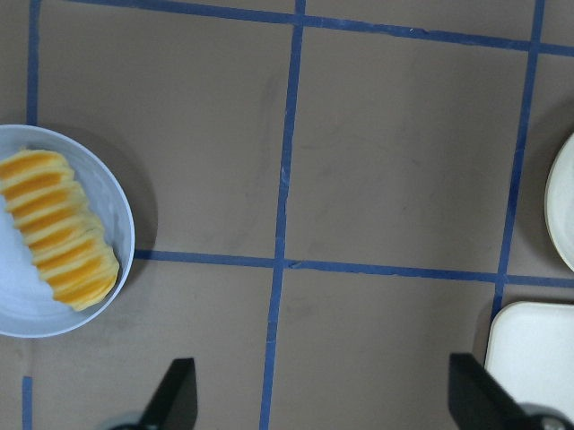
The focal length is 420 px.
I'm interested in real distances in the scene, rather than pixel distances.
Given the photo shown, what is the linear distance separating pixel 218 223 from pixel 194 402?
283 millimetres

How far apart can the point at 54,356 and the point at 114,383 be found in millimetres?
66

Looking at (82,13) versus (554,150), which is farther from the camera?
(554,150)

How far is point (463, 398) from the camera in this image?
5.24 inches

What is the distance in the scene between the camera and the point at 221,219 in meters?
0.417

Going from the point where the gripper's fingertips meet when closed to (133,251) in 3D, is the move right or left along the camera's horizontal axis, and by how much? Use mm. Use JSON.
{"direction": "left", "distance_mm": 156}

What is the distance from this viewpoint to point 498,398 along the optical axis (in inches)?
4.47

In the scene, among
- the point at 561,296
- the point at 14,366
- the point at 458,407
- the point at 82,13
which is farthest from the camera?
the point at 561,296

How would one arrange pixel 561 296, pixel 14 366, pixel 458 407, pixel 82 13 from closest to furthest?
1. pixel 458 407
2. pixel 82 13
3. pixel 14 366
4. pixel 561 296

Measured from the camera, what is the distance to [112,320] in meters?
0.424

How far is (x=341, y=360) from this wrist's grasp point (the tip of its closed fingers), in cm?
30.3

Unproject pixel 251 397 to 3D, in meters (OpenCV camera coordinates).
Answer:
(-0.040, 0.194, 0.443)

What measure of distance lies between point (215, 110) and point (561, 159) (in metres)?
0.349

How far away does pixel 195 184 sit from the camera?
0.411 meters

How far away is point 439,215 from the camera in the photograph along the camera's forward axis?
431 millimetres

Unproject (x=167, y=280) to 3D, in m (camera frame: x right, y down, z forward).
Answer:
(-0.123, 0.067, 0.422)

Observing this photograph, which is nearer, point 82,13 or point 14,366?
point 82,13

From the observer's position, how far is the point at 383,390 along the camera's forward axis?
451mm

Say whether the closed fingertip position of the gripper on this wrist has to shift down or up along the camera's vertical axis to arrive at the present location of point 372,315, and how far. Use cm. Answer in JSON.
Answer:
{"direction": "down", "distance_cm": 4.9}

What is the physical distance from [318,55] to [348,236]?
0.181 metres

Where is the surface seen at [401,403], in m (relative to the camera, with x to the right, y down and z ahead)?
(0.123, 0.206, 0.454)

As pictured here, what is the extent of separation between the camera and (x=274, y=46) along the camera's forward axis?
1.310 feet

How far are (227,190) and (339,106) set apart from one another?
13.8 centimetres

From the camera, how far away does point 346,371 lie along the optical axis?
1.463 feet

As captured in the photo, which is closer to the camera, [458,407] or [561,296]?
[458,407]

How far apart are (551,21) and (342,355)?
40.0 centimetres

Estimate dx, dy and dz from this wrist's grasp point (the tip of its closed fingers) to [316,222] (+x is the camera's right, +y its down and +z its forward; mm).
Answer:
(16, -50, 264)
